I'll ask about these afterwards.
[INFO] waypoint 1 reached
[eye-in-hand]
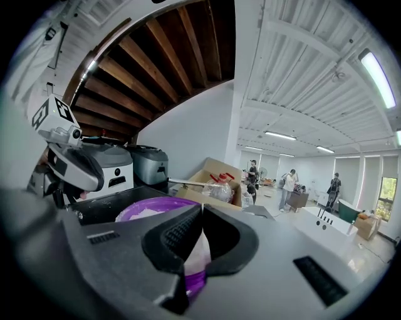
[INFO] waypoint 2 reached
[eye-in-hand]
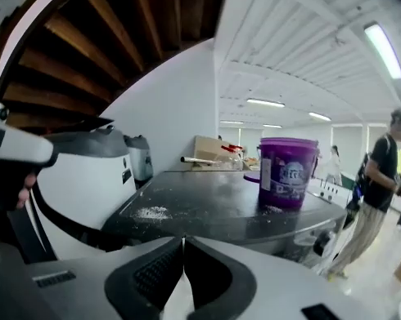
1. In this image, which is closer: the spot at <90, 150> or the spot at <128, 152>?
The spot at <90, 150>
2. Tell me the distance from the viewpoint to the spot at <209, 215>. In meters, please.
0.23 m
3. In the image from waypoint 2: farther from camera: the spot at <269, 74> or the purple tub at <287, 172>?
The spot at <269, 74>
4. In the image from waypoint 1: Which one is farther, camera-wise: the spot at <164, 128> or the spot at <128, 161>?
The spot at <164, 128>
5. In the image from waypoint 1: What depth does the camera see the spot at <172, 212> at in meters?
0.08 m
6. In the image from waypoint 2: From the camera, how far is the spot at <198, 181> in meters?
0.48 m
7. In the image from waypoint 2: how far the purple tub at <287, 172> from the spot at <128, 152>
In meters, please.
0.72 m
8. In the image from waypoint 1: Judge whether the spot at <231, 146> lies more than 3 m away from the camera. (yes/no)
No
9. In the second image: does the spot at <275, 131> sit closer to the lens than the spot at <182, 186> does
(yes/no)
No
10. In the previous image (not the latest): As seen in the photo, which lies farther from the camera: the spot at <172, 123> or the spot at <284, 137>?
The spot at <284, 137>
